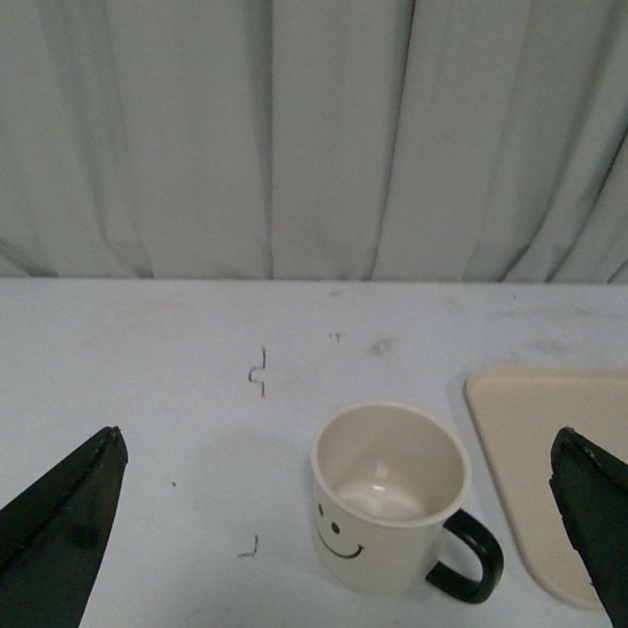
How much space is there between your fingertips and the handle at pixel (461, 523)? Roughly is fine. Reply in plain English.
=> The gap between the jaw tips and the handle at pixel (461, 523) is about 23 centimeters.
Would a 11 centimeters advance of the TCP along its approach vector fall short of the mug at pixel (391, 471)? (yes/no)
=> Yes
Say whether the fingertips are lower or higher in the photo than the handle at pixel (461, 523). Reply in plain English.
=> The fingertips are higher in the photo.
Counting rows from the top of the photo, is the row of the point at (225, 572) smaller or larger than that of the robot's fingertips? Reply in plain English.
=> The row number is larger for the point at (225, 572).
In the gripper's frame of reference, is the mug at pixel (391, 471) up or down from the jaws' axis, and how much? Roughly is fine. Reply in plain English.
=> The gripper's vertical error to the mug at pixel (391, 471), expressed in its own frame, is 21 centimeters down.
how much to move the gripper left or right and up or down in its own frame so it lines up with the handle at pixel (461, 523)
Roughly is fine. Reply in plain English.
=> In the tool frame, pointing the fingers straight at the handle at pixel (461, 523) calls for a shift of 9 centimeters right and 17 centimeters down.
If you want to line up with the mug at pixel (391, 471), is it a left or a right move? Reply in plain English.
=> Compared with the jaws, the mug at pixel (391, 471) is off to the right.
